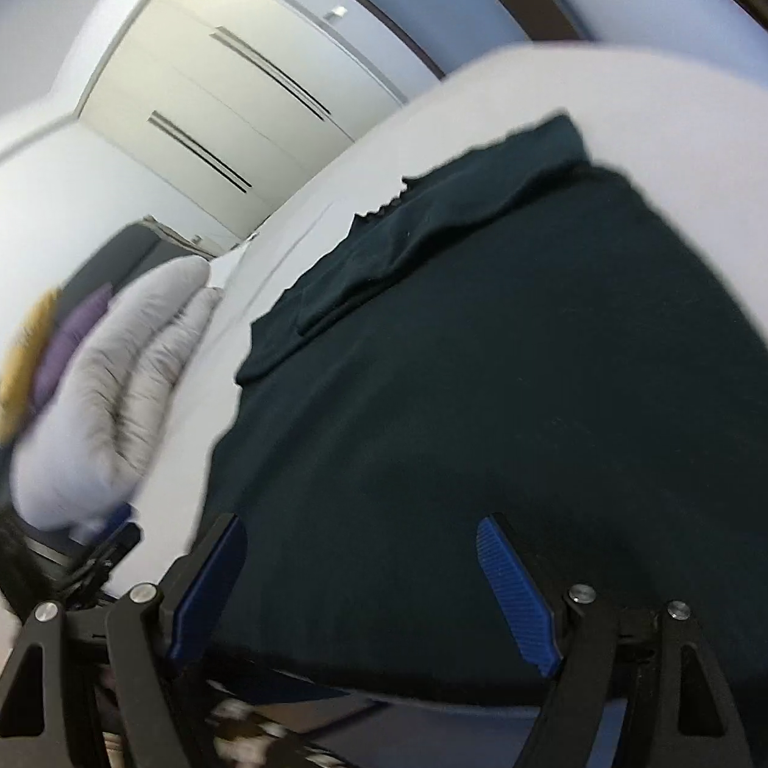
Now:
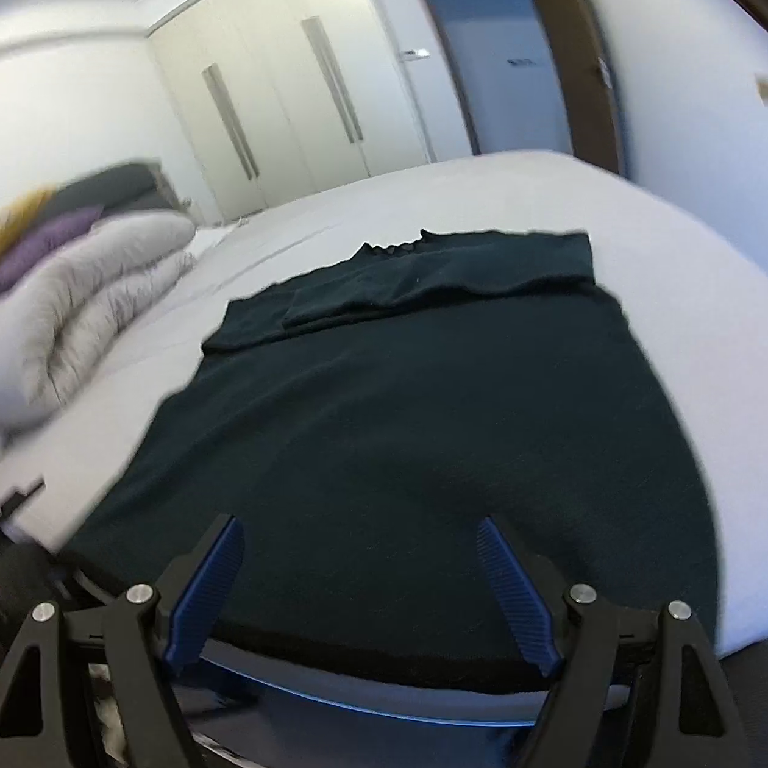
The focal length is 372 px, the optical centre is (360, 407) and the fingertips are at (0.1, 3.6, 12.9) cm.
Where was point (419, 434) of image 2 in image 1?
[434, 422]
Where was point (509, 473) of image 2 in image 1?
[537, 449]
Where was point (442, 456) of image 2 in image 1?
[460, 445]
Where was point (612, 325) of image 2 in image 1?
[625, 205]
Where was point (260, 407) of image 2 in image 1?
[290, 432]
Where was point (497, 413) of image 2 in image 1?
[515, 370]
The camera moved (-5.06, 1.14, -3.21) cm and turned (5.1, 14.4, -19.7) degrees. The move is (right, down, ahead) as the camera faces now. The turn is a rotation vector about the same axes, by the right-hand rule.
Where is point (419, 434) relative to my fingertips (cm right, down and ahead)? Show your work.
In image 1: (434, 422)
Lens distortion: small
With the camera's turn undone = (434, 422) rotated by (-5.1, -14.4, 19.7) degrees = (327, 462)
Parallax in x = 327 − 419 = -92 px
Pixels from centre = 327 − 360 = -33 px
Depth = (focal length × move right − pixels from centre × move ahead) / parallax = (372 × (-5.06) − (-33) × (-3.21)) / (-92) = (-1882.32 − 105.93) / (-92) = -1988.25 / (-92) = 21.6 cm
Right of the camera = (x − centre x) × depth / focal length = (419 − 360) × 21.6 / 372 = 3.4 cm
Down from the camera = (y − centre y) × depth / focal length = (434 − 407) × 21.6 / 372 = 1.6 cm
From the fingertips = (right, down, depth) − fingertips = (3.4, 1.6, 21.6) − (0.1, 3.6, 12.9) = (3.3, -2.0, 8.7) cm
Would the fingertips close on that exact spot? no
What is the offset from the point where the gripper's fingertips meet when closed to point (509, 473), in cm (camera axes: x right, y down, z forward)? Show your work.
In image 1: (537, 449)
Lens distortion: noticeable, but triangulation still works here
With the camera's turn undone = (537, 449) rotated by (-5.1, -14.4, 19.7) degrees = (409, 517)
Parallax in x = 409 − 509 = -100 px
Pixels from centre = 409 − 360 = 49 px
Depth = (focal length × move right − pixels from centre × move ahead) / parallax = (372 × (-5.06) − 49 × (-3.21)) / (-100) = (-1882.32 − (-157.29)) / (-100) = -1725.03 / (-100) = 17.3 cm
Right of the camera ≈ 7.4 cm
Down from the camera ≈ 3.2 cm
From the fingertips = (right, down, depth) − fingertips = (7.4, 3.2, 17.3) − (0.1, 3.6, 12.9) = (7.3, -0.4, 4.4) cm
Would the fingertips close on that exact spot? no
